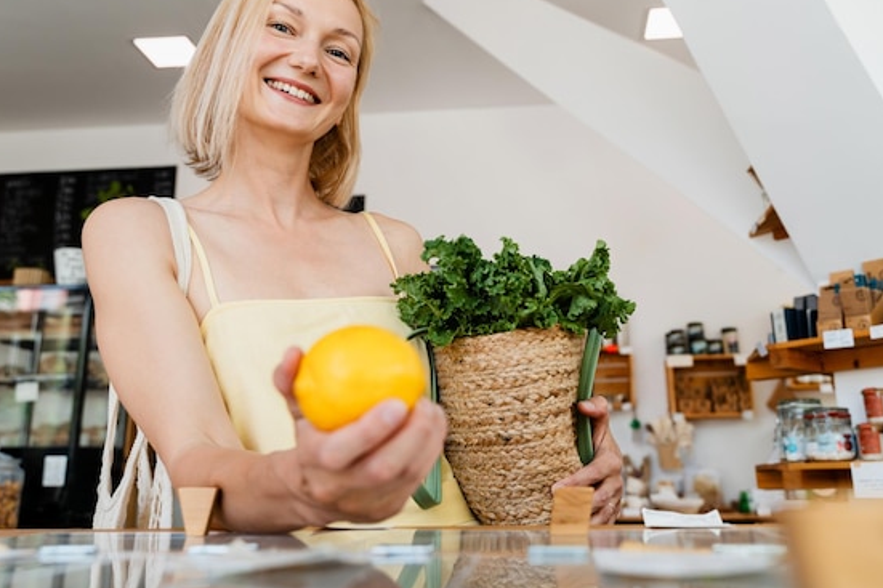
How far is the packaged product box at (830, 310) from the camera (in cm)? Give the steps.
Endpoints: (827, 285), (829, 330)
Physical size ≈ 14.2 cm
Size in pixels = √((829 − 827)² + (330 − 285)²) = 45 px
Focal length ≈ 840 px
Distance = focal length × physical size / size in pixels = 840 × 14.2 / 45 = 265.1 cm
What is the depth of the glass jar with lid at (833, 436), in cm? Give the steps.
Endpoints: (830, 406), (830, 460)
Physical size ≈ 16.7 cm
Size in pixels = 460 − 406 = 54 px
Distance = focal length × physical size / size in pixels = 840 × 16.7 / 54 = 259.8 cm
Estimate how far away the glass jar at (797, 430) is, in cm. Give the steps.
Endpoints: (797, 399), (797, 461)
Physical size ≈ 20.5 cm
Size in pixels = 461 − 399 = 62 px
Distance = focal length × physical size / size in pixels = 840 × 20.5 / 62 = 277.7 cm
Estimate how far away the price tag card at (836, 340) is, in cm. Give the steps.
Endpoints: (822, 340), (854, 337)
Physical size ≈ 9.8 cm
Size in pixels = √((854 − 822)² + (340 − 337)²) = 32 px
Distance = focal length × physical size / size in pixels = 840 × 9.8 / 32 = 257.2 cm
